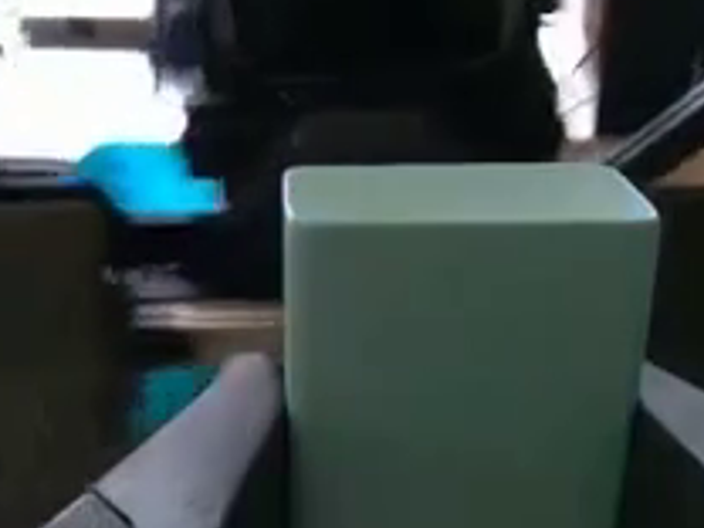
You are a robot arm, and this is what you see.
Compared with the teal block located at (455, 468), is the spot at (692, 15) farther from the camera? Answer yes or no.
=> Yes.
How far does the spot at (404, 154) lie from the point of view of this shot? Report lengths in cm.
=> Its depth is about 16.0 centimeters.
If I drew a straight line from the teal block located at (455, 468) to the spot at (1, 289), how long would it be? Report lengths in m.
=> About 0.076 meters apart.
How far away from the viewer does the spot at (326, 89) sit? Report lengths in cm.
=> The camera is 16.5 centimeters from the spot at (326, 89).
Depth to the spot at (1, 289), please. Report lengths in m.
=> That's 0.143 meters.
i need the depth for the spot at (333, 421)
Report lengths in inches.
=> It's roughly 3.6 inches from the lens.
